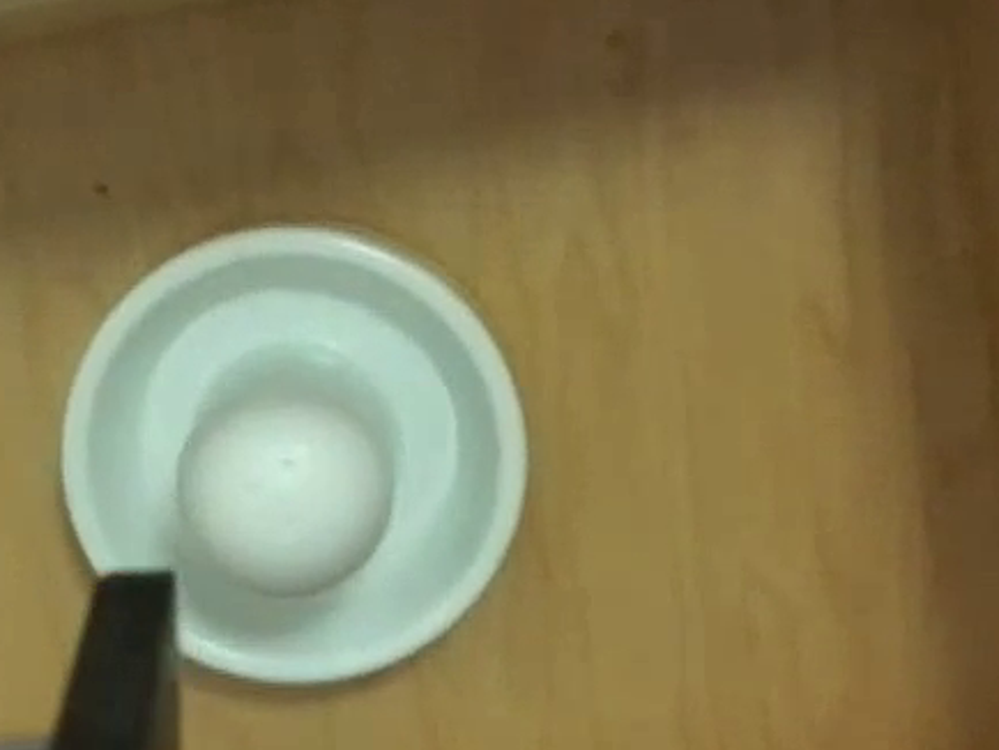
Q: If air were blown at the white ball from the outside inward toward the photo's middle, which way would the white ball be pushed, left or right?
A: right
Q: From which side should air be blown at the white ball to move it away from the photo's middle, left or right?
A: right
